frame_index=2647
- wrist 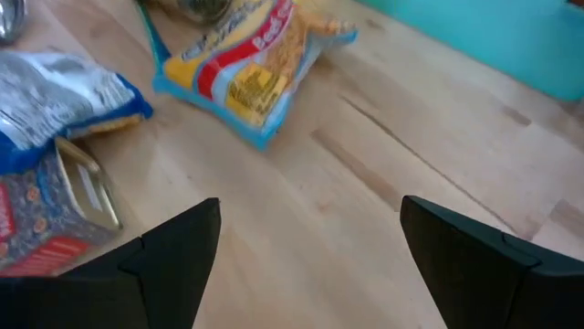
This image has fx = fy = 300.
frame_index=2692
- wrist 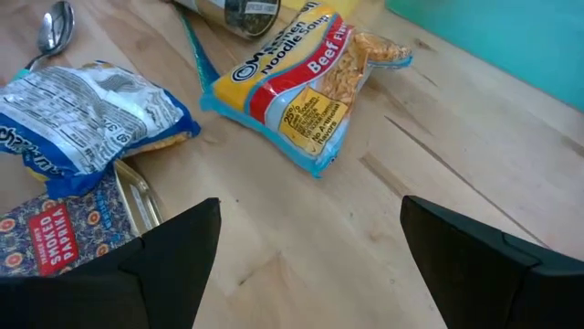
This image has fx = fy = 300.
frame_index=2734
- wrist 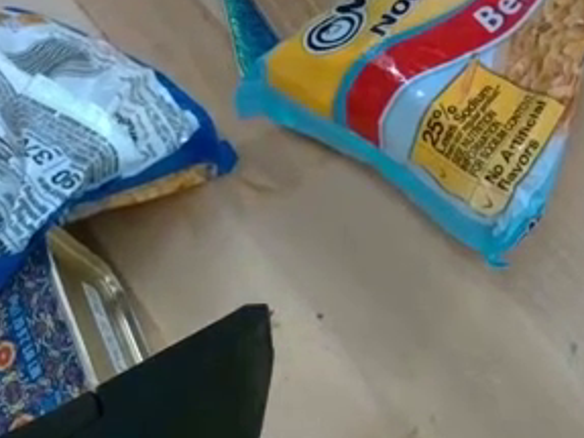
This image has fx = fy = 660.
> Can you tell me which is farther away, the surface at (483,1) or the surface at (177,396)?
the surface at (483,1)
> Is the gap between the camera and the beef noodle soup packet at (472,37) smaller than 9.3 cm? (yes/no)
no
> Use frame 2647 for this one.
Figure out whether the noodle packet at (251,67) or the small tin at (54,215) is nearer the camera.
the small tin
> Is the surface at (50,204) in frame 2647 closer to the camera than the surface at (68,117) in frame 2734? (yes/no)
yes
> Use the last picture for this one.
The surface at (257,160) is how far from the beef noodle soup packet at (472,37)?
approx. 9.3 cm
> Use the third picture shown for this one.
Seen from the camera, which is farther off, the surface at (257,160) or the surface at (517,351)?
the surface at (257,160)
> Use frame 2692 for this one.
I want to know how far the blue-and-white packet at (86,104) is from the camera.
approx. 19.9 cm
